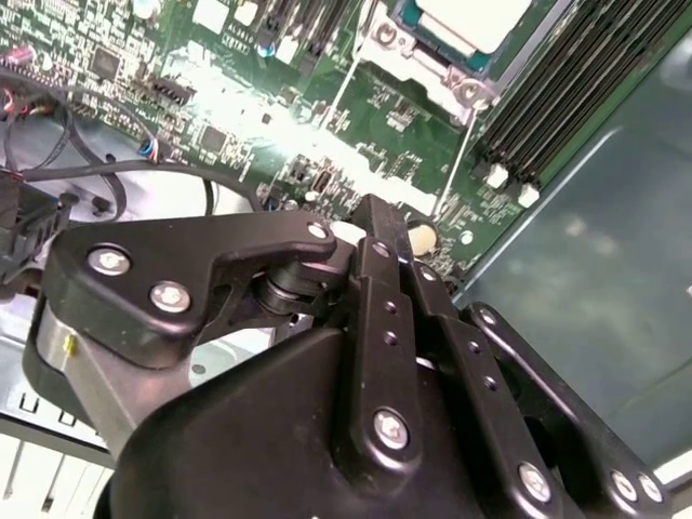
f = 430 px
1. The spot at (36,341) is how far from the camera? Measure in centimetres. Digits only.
7.7
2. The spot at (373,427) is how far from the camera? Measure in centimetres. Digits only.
6.2
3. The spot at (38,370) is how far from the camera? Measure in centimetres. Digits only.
7.7
